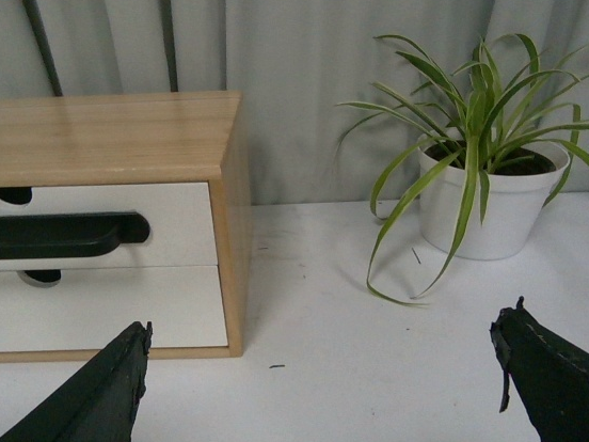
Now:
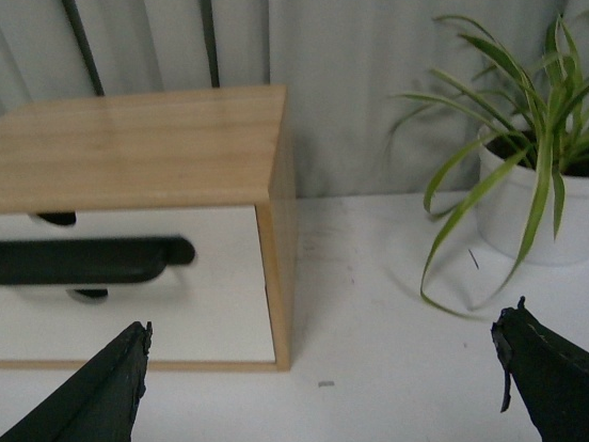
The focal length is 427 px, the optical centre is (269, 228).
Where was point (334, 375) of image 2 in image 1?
[285, 359]
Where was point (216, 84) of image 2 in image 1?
[174, 90]
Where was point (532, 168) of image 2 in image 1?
[462, 167]
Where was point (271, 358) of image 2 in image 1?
[224, 341]
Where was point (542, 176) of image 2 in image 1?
[470, 174]
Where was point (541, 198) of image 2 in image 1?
[470, 194]
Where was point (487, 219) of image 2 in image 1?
[427, 220]
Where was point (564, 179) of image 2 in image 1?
[489, 177]
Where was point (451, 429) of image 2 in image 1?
[395, 402]
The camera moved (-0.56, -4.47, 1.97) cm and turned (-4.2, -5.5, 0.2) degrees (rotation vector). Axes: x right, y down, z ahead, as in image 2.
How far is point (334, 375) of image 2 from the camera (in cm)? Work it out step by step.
Same point in image 1: (285, 359)
Lens distortion: small
Without the rotation = (285, 359) rotated by (4.2, 5.5, -0.2) degrees = (326, 326)
Shift in y = 326 - 375 = -49 px
Pixels from centre = 326 - 228 = 98 px
Depth = (focal length * move down - pixels from centre * move ahead) / shift = (427 * (-4.47) - 98 * 1.97) / (-49) = (-1908.69 - 193.06) / (-49) = -2101.75 / (-49) = 42.9 cm
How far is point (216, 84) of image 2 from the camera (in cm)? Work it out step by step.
Same point in image 1: (174, 90)
Lens distortion: small
Without the rotation = (174, 90) rotated by (4.2, 5.5, -0.2) degrees = (214, 57)
Shift in y = 57 - 84 = -27 px
Pixels from centre = 57 - 228 = -171 px
Depth = (focal length * move down - pixels from centre * move ahead) / shift = (427 * (-4.47) - (-171) * 1.97) / (-27) = (-1908.69 - (-336.87)) / (-27) = -1571.82 / (-27) = 58.2 cm
